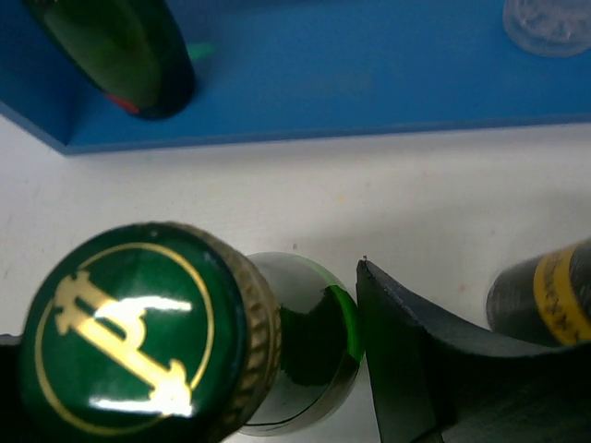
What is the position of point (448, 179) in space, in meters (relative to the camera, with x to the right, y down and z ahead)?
(0.100, -0.029, 0.234)

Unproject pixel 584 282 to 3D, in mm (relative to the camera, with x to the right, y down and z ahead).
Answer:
(99, 20, 121)

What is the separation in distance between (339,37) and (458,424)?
270mm

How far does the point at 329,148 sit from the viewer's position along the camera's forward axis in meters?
0.251

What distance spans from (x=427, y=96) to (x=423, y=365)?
0.712 ft

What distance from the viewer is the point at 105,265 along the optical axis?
0.174ft

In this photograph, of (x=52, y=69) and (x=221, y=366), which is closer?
(x=221, y=366)

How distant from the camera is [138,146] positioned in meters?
0.265

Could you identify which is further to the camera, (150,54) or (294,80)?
(294,80)

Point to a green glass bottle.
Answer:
(309, 336)

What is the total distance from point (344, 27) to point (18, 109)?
0.230 meters

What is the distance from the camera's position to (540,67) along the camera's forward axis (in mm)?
242

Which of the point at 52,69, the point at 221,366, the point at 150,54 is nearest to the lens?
the point at 221,366

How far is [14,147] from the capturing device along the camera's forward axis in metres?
0.284

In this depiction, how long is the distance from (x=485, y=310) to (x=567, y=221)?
7.6 centimetres

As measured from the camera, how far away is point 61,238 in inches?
10.03

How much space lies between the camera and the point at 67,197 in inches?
10.40

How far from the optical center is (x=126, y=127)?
0.870 ft
